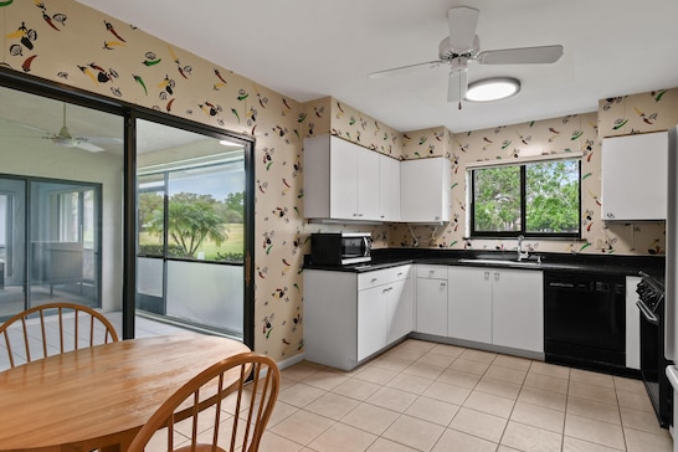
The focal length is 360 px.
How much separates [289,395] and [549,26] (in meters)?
3.07

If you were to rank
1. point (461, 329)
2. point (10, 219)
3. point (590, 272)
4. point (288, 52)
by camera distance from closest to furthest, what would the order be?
point (10, 219)
point (288, 52)
point (590, 272)
point (461, 329)

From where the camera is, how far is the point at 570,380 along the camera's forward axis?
290 cm

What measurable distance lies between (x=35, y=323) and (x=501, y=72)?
3434 mm

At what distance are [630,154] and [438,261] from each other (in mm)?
2030

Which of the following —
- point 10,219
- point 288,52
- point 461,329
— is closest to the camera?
point 10,219

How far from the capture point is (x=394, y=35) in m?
2.32

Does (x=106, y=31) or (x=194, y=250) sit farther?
(x=194, y=250)

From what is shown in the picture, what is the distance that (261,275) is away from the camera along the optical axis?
3.15 metres

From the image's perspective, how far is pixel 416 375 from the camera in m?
3.08

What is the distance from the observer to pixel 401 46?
246cm

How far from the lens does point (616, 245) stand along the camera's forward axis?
342cm

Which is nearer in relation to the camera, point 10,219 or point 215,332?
point 10,219

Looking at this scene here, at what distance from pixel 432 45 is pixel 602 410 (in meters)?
2.78

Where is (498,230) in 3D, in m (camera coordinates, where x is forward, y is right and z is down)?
(4.30, 1.95, 0.06)

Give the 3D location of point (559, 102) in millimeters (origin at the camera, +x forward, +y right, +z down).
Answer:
(3410, 2138, -1193)

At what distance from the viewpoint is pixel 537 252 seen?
396 cm

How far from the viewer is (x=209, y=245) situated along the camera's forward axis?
3229 millimetres

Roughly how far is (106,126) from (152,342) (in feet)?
4.47

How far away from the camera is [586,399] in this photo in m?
2.57

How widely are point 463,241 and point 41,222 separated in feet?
13.0

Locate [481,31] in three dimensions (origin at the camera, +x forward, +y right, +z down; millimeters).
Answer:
(2258, 901, -1223)
